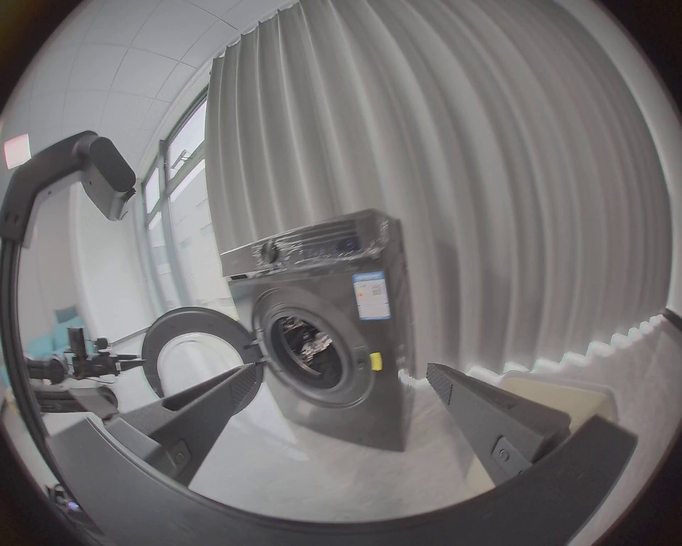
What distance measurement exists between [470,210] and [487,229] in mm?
105

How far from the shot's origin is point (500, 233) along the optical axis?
58.6cm

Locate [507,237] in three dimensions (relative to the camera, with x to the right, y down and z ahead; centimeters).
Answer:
(65.3, -13.8, 56.5)

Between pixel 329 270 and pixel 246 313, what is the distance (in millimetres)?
401

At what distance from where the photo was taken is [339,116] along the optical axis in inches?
28.08

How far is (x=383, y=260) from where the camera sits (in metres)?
0.375

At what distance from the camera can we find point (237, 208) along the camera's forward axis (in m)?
1.051

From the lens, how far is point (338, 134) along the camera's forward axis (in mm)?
735

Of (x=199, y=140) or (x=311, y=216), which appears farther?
(x=199, y=140)

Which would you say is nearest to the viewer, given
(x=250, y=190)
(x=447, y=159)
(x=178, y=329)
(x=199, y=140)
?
(x=178, y=329)

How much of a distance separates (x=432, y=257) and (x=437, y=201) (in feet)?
0.799

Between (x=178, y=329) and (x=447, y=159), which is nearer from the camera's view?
(x=178, y=329)

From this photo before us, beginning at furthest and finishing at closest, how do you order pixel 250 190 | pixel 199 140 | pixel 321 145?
pixel 199 140 → pixel 250 190 → pixel 321 145

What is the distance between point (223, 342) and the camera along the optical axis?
1.767 feet

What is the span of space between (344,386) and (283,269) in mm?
397

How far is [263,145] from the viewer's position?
2.883 ft

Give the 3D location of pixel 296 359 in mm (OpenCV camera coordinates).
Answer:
(-175, 340, 678)

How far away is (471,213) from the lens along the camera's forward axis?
65.2 cm

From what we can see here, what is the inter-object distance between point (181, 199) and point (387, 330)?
8.904 feet

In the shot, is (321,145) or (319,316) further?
(321,145)

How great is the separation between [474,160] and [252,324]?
3.538 feet

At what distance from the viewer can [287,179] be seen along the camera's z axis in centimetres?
91.8

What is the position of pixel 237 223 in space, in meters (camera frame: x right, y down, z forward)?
(-0.661, -0.314, 1.070)
